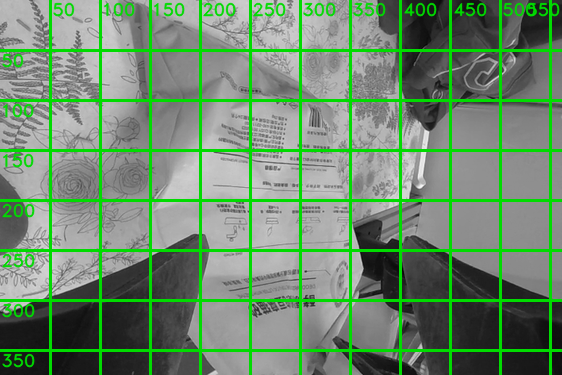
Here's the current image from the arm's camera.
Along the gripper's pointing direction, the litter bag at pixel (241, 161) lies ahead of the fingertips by twelve centimetres.
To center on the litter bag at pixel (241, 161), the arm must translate left.
